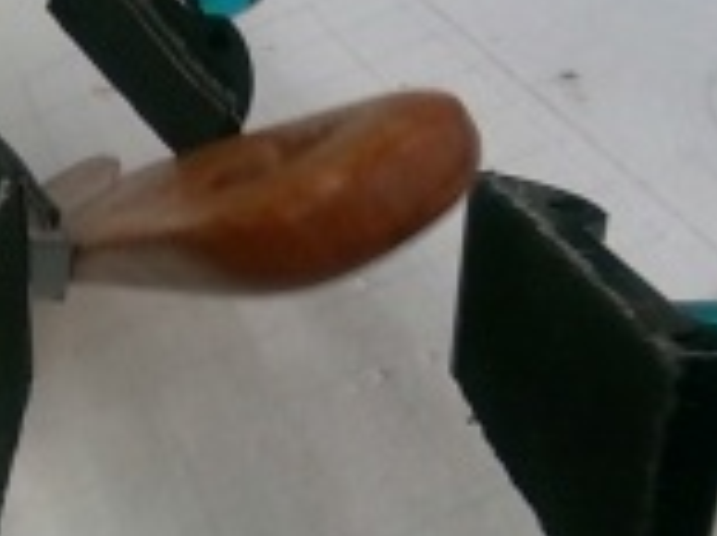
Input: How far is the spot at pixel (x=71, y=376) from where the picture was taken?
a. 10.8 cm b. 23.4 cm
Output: b
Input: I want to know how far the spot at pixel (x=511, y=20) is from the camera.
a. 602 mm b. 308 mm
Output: b
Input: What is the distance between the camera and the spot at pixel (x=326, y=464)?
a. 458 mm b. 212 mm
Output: b
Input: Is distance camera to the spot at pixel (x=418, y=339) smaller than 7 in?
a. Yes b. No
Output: b
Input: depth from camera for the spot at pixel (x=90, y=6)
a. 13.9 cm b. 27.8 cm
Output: a
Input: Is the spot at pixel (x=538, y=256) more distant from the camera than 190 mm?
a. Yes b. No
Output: b
